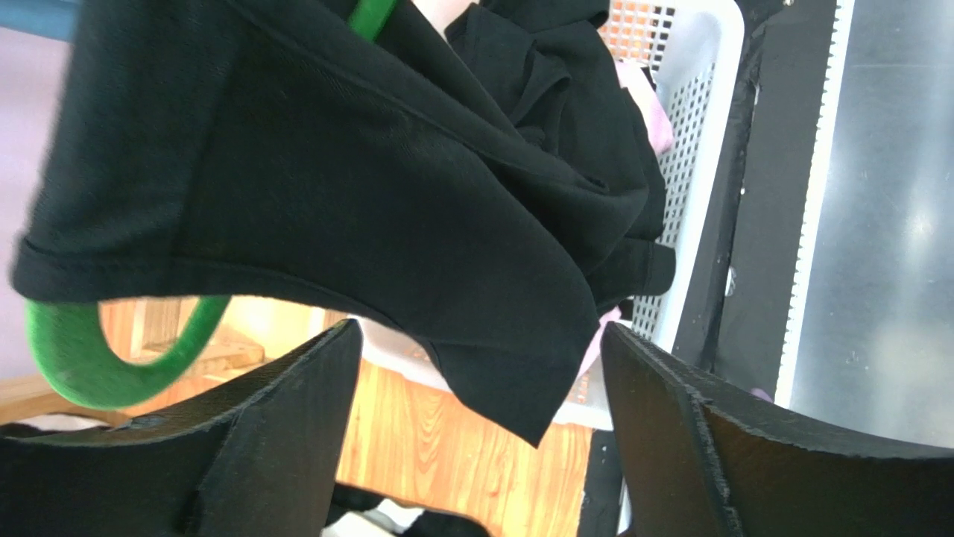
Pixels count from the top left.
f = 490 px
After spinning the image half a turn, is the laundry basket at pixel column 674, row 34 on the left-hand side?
yes
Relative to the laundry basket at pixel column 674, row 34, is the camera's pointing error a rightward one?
no
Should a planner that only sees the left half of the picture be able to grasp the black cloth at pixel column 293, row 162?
yes
